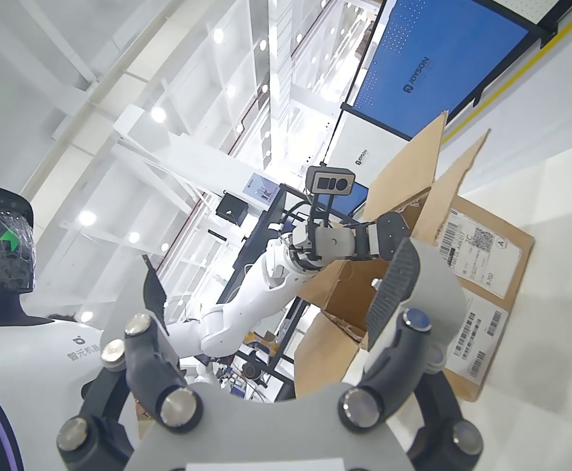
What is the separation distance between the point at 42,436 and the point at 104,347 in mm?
398

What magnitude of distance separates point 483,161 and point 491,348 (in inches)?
74.09

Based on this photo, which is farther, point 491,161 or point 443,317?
point 491,161

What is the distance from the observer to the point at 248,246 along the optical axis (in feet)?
3.537

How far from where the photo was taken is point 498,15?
4.904ft

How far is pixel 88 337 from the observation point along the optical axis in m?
0.425

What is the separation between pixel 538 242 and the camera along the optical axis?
0.304m

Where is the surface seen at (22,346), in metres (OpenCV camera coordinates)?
(-0.385, 0.163, 0.328)

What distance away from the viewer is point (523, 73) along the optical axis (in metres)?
1.597

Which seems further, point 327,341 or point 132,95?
point 132,95

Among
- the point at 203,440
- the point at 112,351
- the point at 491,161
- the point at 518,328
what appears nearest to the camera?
the point at 203,440

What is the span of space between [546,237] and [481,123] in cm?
229.1

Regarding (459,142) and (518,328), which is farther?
(459,142)

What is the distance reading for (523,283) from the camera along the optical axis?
0.301m

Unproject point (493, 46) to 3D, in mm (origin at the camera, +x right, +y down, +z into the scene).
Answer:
(1620, -1469, 1712)

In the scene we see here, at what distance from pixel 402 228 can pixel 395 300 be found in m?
0.216

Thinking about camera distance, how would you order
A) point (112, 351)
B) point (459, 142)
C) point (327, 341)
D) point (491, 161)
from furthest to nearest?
point (459, 142) > point (491, 161) > point (327, 341) > point (112, 351)

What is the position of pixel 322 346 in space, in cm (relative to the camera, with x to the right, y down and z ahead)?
(5.9, 19.0, 41.6)

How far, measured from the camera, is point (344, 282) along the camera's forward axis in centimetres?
62.6

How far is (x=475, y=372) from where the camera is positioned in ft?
0.992

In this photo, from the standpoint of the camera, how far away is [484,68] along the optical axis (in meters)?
1.911

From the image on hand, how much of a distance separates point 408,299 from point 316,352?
0.397 m

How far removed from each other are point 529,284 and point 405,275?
336 millimetres
